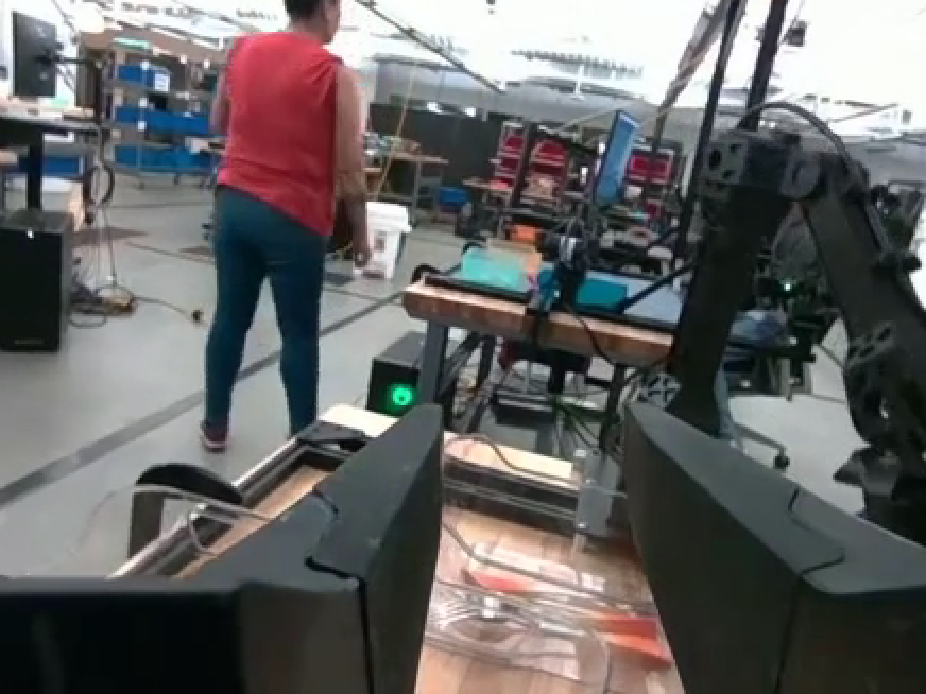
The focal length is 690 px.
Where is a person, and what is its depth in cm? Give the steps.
Position in the image: (281, 183)
Edge pixels: (215, 195), (361, 202)
Size in the image = sqrt((361 - 215)**2 + (202 - 195)**2) = 146 px
True size ~ 47.3 cm
Distance from the camera = focal length * true size / size in the image = 690 * 47.3 / 146 = 223.5 cm
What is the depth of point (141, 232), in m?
5.63
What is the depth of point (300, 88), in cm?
212.7
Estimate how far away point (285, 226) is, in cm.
222.5
